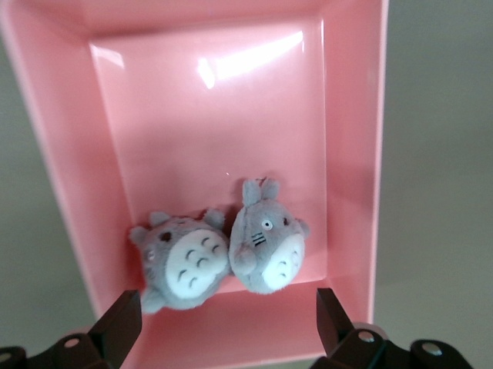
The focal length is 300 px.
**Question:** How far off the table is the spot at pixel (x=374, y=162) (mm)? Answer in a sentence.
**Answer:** The spot at pixel (x=374, y=162) is 96mm above the table.

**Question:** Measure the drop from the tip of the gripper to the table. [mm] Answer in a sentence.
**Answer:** The tool tip's height over the table is 171mm.

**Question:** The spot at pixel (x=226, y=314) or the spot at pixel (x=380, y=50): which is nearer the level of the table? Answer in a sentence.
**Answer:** The one that's lower is the spot at pixel (x=226, y=314).

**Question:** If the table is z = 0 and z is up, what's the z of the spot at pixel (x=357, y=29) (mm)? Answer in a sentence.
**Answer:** Measured up from the table, the spot at pixel (x=357, y=29) is at 69mm.

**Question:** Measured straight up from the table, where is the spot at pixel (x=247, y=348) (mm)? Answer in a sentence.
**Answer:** The spot at pixel (x=247, y=348) is 76mm above the table.

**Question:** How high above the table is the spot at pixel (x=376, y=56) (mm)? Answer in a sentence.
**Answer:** Measured up from the table, the spot at pixel (x=376, y=56) is at 95mm.

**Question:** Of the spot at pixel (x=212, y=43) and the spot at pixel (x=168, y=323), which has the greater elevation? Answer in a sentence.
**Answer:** Of the spot at pixel (x=212, y=43) and the spot at pixel (x=168, y=323), the spot at pixel (x=168, y=323) is higher.

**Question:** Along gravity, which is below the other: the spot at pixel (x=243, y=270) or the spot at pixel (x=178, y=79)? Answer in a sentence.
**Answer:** Of the spot at pixel (x=243, y=270) and the spot at pixel (x=178, y=79), the spot at pixel (x=178, y=79) is lower.

